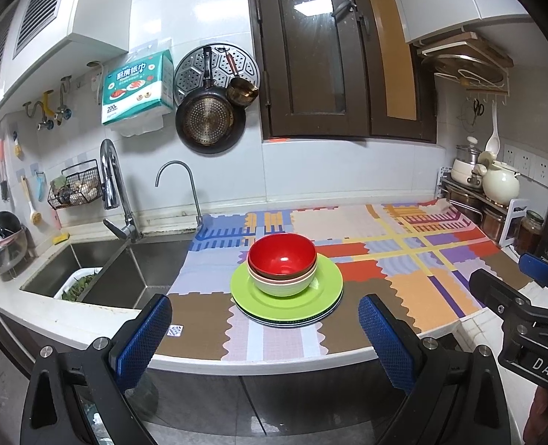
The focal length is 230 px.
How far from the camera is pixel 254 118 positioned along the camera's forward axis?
0.672 metres

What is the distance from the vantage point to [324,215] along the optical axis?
29.18 inches

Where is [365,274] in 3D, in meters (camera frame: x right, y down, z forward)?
(0.201, 0.111, 0.461)

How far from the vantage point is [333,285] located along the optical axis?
0.412 m

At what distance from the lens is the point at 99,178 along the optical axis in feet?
2.313

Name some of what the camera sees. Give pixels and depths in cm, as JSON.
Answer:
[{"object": "pale green bowl", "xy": [286, 288], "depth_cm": 36.6}, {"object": "patchwork mat", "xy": [408, 275], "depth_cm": 43.6}, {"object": "red bowl", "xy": [281, 255], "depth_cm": 44.4}, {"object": "lime green plate", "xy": [326, 294], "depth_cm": 39.2}, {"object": "steel sink", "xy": [138, 269], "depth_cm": 72.9}]

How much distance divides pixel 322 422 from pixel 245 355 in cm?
46.6

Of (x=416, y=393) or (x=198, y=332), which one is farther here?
(x=198, y=332)

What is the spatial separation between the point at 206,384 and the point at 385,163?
0.860 metres

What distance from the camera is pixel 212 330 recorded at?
34.8 centimetres

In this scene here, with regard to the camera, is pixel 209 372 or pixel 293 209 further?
pixel 293 209

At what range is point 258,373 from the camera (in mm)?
295

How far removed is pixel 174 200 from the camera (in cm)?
77.3

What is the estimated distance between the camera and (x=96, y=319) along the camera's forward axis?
0.346 m

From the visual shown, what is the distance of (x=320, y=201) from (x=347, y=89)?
40.6 centimetres

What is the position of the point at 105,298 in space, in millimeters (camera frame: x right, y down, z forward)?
(-507, 225, 517)

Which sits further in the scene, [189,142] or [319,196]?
[319,196]

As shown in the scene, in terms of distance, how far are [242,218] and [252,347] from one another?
1.621 ft
